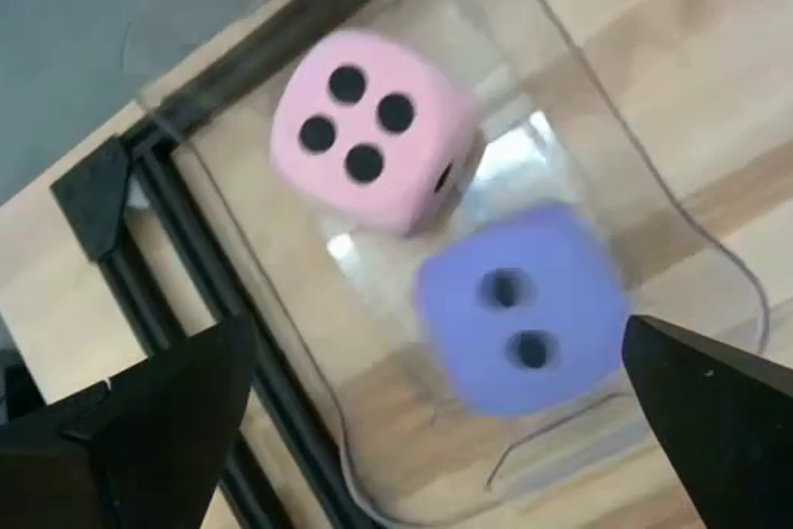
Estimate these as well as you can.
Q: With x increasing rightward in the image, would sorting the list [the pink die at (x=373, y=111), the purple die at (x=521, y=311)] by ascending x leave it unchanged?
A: Yes.
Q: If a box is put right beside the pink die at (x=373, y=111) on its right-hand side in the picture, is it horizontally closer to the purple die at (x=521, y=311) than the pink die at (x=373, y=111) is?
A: Yes.
